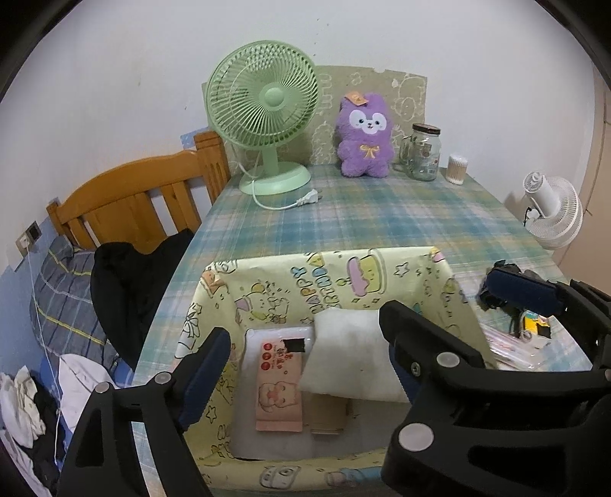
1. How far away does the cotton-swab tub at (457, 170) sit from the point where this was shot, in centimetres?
around 48.6cm
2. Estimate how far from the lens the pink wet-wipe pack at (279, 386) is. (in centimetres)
around 18.2cm
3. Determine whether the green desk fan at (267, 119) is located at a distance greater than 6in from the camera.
yes
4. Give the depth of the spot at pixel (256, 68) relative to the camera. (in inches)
around 10.9in
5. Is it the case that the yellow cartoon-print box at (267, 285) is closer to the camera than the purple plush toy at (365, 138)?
yes
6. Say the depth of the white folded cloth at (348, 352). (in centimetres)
around 15.7cm
